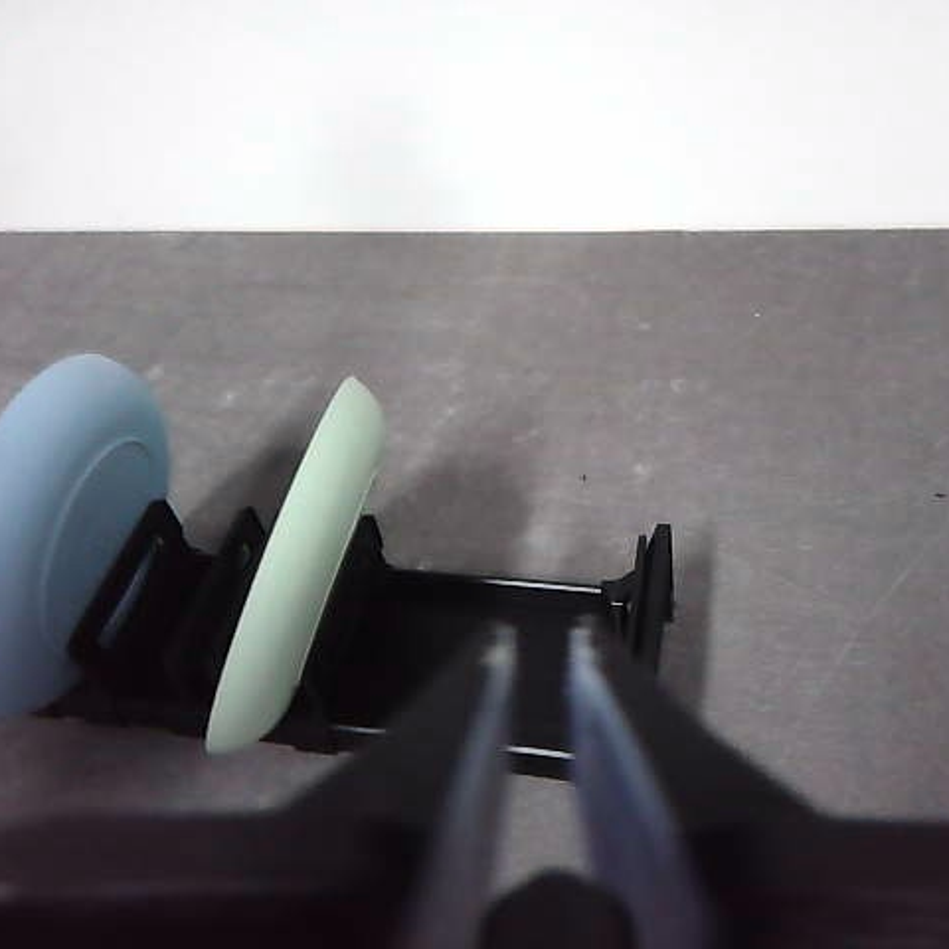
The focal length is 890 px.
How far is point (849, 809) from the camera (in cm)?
44.3
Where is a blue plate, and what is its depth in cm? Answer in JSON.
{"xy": [44, 534], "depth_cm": 41.5}
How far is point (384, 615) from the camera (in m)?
0.54
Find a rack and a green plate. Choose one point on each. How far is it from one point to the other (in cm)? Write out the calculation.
Rack: at (489, 594), depth ≈ 53.5 cm
Green plate: at (301, 562), depth ≈ 36.6 cm
Offset in the image plane ≈ 7.6 cm
Depth offset = 53.5 − 36.6 = 16.9 cm
Straight-line distance = √(offset in the image plane² + depth offset²) = √(7.6² + 16.9²) = 18.5 cm
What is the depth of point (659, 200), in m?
0.77
